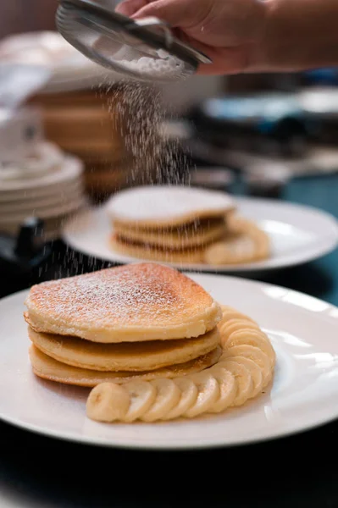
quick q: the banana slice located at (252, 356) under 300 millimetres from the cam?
no
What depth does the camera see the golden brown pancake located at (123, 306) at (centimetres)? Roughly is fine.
65 centimetres or so.
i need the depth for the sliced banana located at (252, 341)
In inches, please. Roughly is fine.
It's roughly 26 inches from the lens.
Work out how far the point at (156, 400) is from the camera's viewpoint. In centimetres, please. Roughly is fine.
Maybe 60 centimetres.
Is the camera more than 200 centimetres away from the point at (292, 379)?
no
